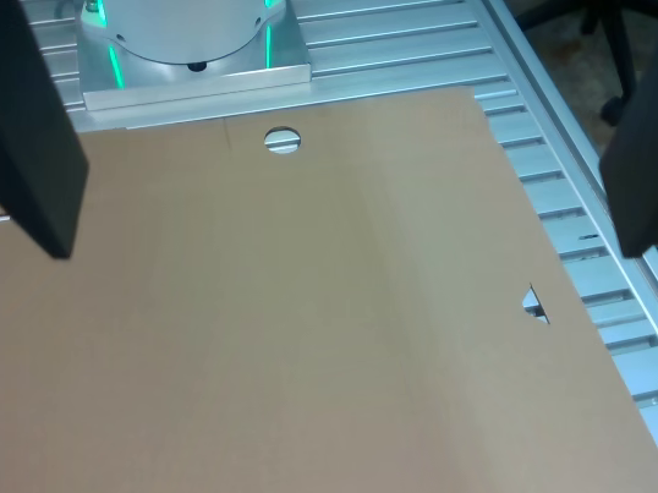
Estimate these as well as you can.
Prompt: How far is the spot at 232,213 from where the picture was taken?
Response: 0.589 metres

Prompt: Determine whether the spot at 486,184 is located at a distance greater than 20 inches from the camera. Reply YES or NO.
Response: YES

